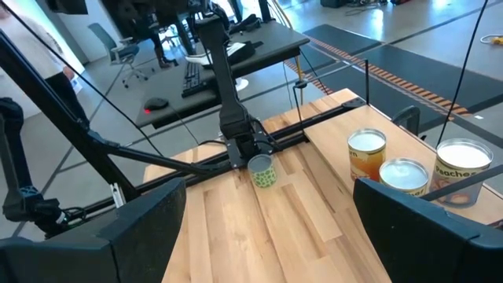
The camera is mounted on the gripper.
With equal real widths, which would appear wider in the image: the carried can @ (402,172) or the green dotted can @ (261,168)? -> The carried can.
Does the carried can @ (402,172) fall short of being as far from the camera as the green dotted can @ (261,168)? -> Yes.
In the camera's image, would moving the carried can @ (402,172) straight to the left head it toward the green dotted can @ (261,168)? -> Yes.
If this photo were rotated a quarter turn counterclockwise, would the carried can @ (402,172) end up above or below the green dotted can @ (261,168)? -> Above.
